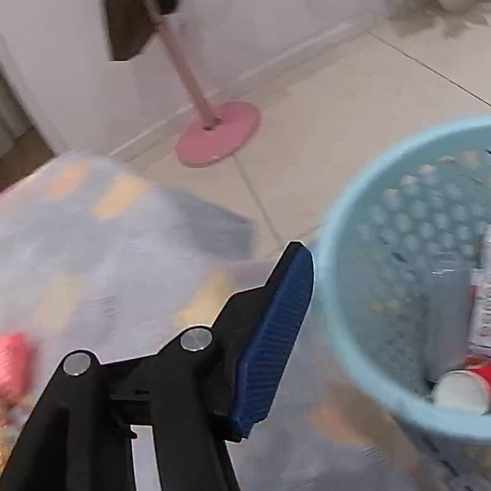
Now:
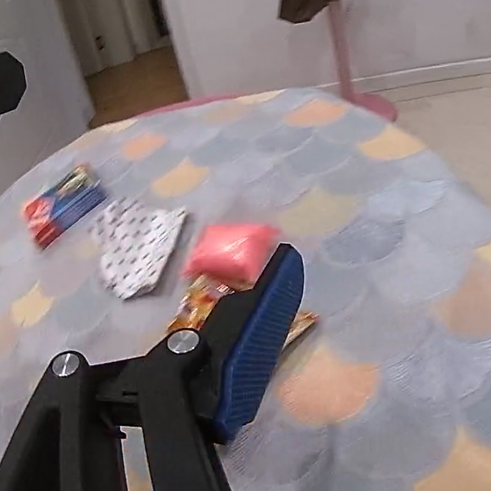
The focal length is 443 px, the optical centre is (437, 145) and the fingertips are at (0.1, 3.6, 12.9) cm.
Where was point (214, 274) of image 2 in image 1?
out of view
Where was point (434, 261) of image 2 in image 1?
[134, 338]
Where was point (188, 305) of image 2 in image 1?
out of view
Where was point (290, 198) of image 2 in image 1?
[44, 289]
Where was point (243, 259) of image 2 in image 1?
[4, 374]
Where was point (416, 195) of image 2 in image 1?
[129, 256]
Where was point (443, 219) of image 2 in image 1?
[149, 282]
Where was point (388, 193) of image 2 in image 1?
[108, 260]
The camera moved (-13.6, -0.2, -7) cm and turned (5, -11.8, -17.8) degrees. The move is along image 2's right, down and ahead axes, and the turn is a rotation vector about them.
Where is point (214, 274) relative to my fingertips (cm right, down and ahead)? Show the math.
In image 1: out of view, so can't triangulate
Depth by eye ≈ 24.5 cm
Right of the camera ≈ -14.0 cm
Down from the camera ≈ 8.2 cm
Offset = (right, down, depth) - fingertips = (-14.0, 8.2, 24.5) - (0.1, 3.6, 12.9) = (-14.1, 4.6, 11.6) cm
Between the fingers? no
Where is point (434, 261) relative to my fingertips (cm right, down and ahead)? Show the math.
In image 1: (134, 338)
Lens distortion: too large to triangulate
Depth by eye ≈ 26.4 cm
Right of the camera ≈ -0.2 cm
Down from the camera ≈ 7.1 cm
Offset = (right, down, depth) - fingertips = (-0.2, 7.1, 26.4) - (0.1, 3.6, 12.9) = (-0.3, 3.5, 13.5) cm
Between the fingers? no
